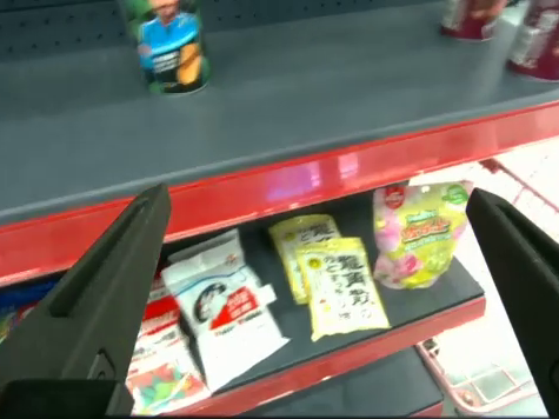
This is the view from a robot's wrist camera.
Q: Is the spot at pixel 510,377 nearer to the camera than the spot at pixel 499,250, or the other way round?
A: The spot at pixel 499,250.
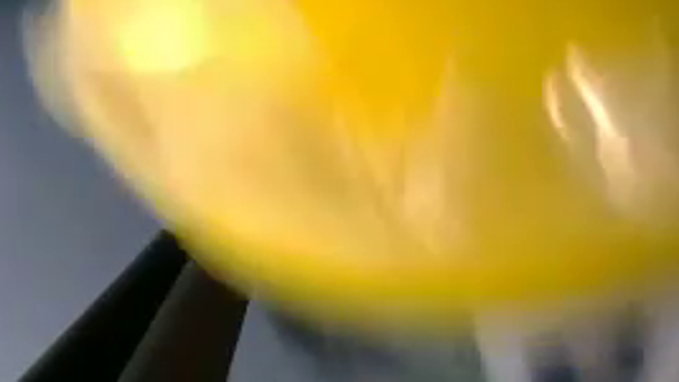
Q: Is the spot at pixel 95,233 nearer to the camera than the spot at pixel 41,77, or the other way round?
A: The spot at pixel 95,233.
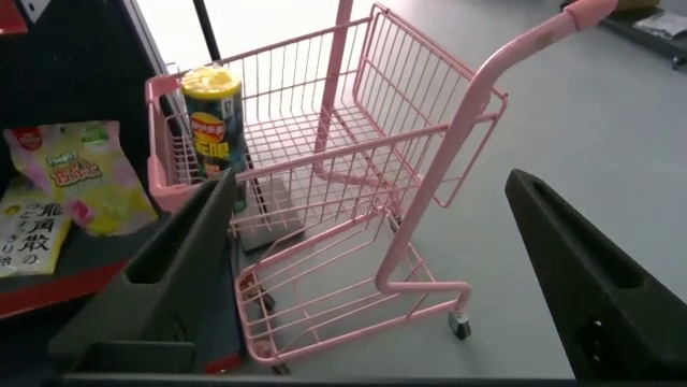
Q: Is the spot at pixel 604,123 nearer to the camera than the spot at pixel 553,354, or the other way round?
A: The spot at pixel 553,354.
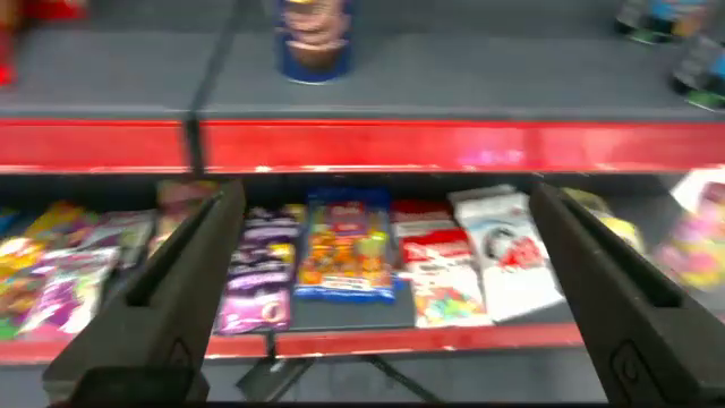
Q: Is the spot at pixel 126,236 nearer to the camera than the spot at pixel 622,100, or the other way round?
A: The spot at pixel 622,100.
